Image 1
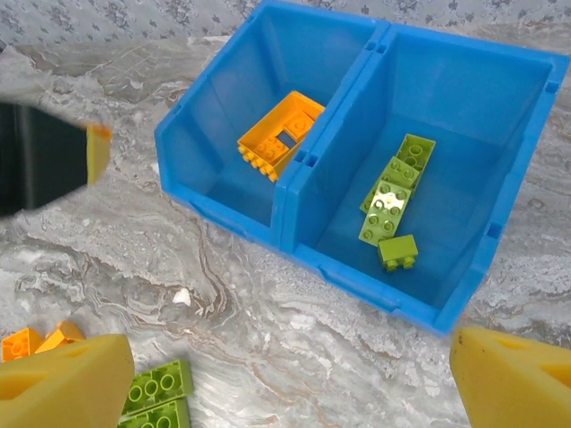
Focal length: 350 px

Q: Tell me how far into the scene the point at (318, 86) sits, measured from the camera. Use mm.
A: 453
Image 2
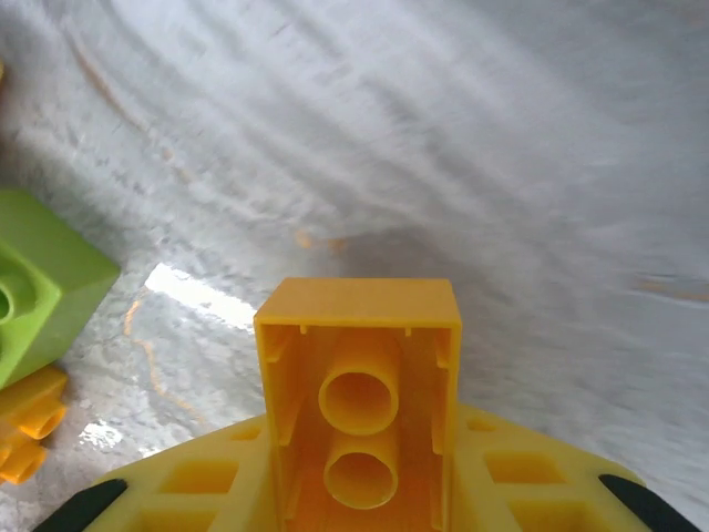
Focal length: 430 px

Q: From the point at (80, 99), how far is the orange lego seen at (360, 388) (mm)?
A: 89
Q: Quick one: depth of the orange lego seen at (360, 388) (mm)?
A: 82
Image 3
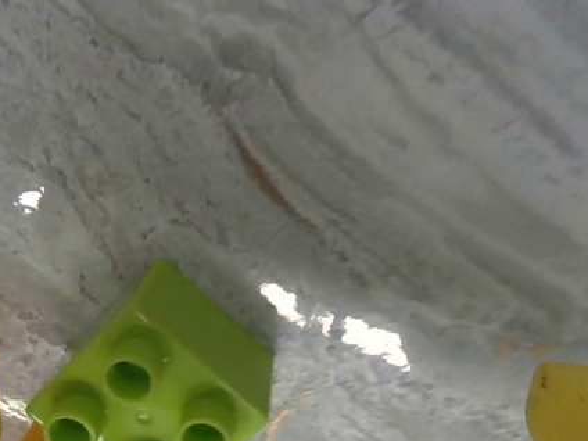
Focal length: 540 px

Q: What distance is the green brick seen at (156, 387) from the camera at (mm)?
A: 90
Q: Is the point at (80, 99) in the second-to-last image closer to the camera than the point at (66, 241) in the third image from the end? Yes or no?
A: yes
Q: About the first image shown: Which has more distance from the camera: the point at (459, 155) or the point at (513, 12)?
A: point at (513, 12)
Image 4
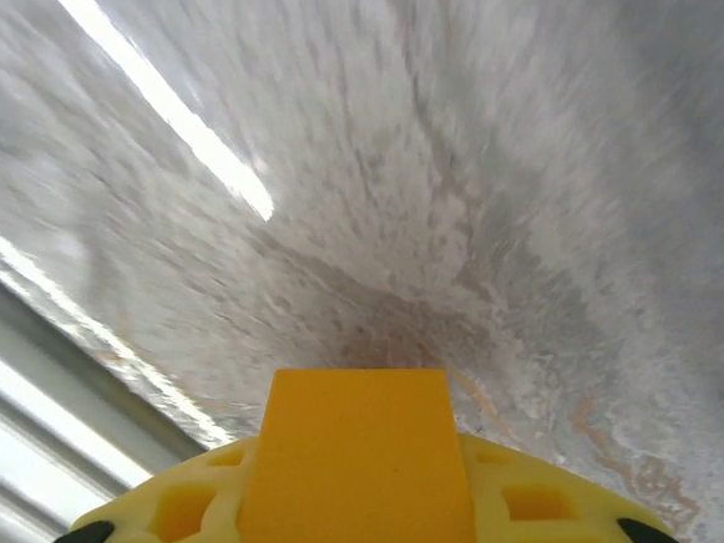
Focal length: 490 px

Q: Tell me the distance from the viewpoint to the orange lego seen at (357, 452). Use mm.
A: 69
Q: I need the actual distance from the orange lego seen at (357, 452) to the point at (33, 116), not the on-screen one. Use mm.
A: 87
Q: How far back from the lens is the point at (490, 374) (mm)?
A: 112
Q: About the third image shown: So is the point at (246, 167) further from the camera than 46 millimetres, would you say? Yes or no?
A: yes
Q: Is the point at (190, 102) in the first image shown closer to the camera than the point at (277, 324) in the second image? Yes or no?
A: no
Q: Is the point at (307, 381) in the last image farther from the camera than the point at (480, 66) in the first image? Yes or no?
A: no
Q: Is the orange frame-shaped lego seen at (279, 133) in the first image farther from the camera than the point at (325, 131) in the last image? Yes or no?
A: yes
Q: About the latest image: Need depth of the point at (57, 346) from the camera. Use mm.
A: 116
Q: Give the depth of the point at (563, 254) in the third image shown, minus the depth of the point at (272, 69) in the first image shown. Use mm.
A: -344
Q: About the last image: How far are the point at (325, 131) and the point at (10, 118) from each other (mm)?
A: 61
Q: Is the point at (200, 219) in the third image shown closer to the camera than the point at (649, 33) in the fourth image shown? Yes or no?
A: no
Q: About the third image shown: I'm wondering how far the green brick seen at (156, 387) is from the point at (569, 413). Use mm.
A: 65
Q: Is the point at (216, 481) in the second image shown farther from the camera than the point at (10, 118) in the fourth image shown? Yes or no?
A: no
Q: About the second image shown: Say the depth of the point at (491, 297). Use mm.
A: 96
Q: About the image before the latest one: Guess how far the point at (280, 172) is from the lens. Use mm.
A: 98
